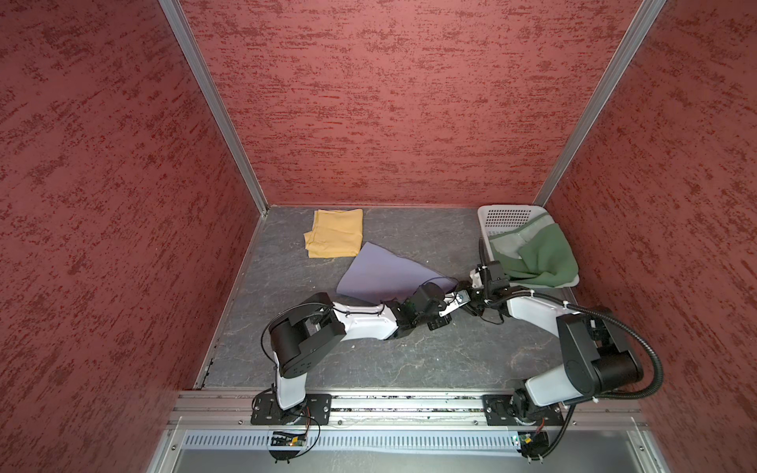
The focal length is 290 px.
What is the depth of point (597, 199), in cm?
93.3
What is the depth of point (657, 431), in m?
0.713
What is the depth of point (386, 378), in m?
0.807
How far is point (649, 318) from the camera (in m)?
0.740
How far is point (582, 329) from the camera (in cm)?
47.1
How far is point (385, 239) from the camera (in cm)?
114.3
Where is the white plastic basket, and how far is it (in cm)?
(493, 219), 114.4 cm
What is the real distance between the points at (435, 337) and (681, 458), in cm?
60.6
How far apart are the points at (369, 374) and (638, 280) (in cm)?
78.2
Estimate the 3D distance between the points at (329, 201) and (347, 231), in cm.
21.9
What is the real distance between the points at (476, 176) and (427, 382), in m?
0.779
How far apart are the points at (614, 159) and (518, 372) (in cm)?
70.2
